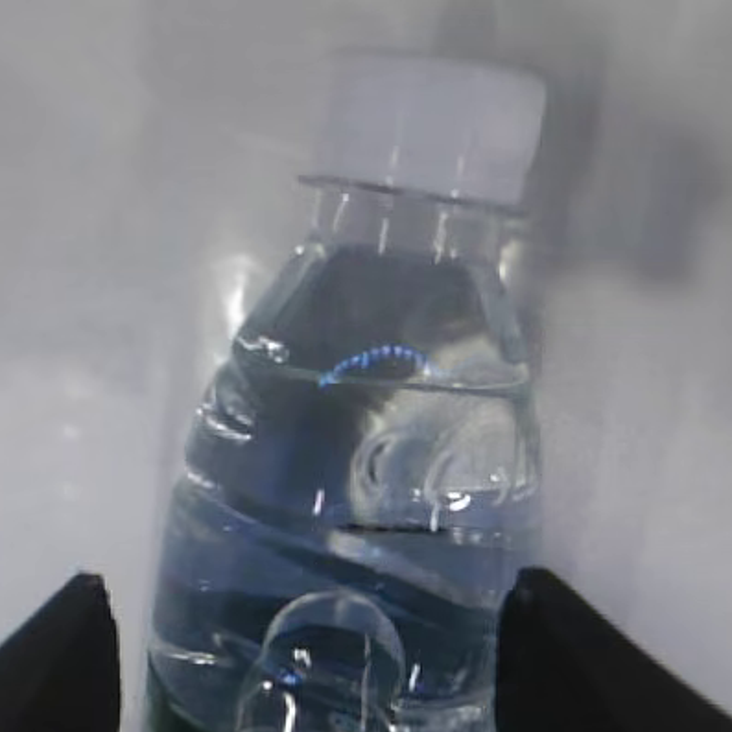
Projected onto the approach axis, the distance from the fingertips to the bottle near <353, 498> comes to 7mm.
